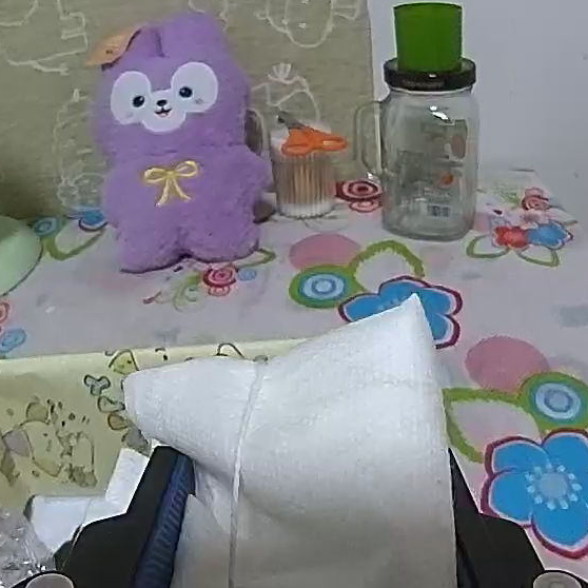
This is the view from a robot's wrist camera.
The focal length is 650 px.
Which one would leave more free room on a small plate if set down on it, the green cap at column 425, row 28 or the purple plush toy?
The green cap
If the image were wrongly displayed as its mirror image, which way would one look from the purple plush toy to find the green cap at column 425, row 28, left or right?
Left
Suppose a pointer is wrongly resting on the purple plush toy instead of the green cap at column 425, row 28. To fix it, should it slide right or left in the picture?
Right
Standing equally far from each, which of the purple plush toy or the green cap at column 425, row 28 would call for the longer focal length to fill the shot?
The green cap
